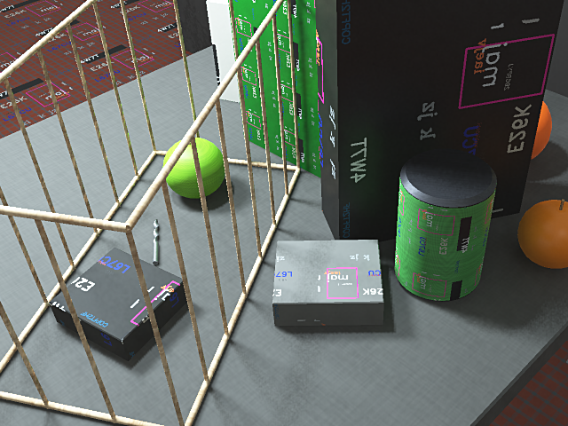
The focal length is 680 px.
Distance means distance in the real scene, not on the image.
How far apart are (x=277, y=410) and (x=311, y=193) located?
0.26 metres

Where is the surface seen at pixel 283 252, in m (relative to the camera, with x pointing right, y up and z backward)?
(0.000, -0.034, -0.589)

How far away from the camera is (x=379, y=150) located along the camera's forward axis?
22.23 inches

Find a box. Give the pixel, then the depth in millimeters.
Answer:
[120,303], 559 millimeters

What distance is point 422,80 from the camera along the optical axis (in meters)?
0.53

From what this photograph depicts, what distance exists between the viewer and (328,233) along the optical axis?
646 mm

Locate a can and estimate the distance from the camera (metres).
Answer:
(443, 223), 0.512 metres

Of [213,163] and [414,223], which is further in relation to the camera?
[213,163]

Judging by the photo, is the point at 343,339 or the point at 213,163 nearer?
the point at 343,339

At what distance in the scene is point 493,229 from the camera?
2.088 ft

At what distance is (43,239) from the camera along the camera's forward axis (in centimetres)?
38.6

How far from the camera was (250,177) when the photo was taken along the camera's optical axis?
562 millimetres

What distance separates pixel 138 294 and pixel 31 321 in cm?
9.5

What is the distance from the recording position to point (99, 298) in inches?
22.21

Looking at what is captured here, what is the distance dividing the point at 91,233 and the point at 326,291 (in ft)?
0.83

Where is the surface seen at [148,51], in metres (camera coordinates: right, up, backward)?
(-0.477, 0.571, -2.427)

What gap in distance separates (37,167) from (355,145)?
25.6cm

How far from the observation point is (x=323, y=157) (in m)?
0.62

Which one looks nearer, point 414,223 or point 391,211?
point 414,223
